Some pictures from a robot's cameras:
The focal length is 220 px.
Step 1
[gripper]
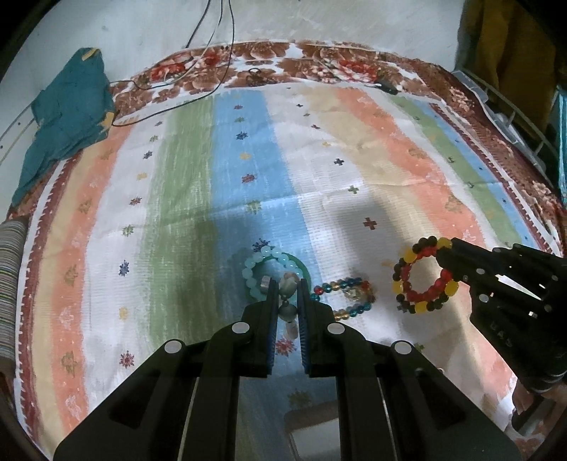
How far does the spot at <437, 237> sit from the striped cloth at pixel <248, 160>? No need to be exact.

316 mm

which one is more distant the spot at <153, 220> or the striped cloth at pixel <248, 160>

the striped cloth at pixel <248, 160>

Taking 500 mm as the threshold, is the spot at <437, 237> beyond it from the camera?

no

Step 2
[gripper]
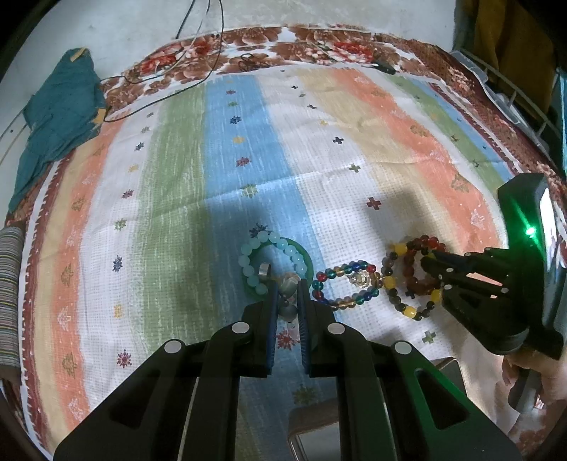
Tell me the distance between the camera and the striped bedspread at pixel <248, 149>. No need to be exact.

297 mm

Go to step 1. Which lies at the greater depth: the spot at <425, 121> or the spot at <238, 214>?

the spot at <425, 121>

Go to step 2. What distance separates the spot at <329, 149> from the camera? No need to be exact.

293 mm

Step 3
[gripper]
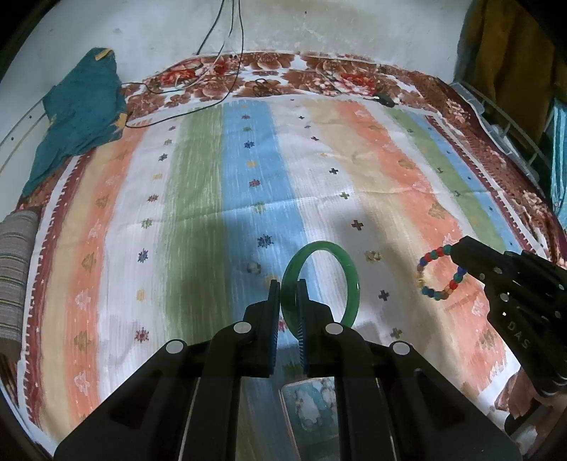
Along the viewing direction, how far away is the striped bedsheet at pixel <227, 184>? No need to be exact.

355 mm

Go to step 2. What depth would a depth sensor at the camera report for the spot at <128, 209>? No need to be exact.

246 mm

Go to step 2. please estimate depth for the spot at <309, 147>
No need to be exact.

295 mm

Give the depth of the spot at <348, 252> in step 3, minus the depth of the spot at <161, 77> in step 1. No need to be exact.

-213 mm

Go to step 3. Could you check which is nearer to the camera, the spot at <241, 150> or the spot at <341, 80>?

the spot at <241, 150>

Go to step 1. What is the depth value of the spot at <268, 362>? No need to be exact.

67 mm

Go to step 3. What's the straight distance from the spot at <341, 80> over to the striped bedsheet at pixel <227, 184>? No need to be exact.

620 mm

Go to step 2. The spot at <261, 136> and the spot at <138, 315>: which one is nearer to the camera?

the spot at <138, 315>

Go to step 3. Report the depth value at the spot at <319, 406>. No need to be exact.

186 mm

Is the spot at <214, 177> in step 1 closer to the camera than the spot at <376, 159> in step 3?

yes

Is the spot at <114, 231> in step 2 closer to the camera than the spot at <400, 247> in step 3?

yes

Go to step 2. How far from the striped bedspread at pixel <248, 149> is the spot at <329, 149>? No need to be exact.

117 mm

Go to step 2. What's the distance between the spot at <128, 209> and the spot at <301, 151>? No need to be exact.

263 mm

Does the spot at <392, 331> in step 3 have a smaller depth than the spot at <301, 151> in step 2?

yes

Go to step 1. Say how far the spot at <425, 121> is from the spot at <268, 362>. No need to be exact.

679 mm

